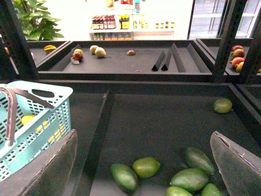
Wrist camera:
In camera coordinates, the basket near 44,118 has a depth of forty-five centimetres.
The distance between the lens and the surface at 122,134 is sixty-six centimetres.
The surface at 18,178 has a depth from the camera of six centimetres.
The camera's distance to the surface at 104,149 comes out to fifty-nine centimetres.
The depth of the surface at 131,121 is seventy-two centimetres.
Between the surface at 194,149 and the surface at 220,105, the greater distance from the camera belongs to the surface at 220,105.
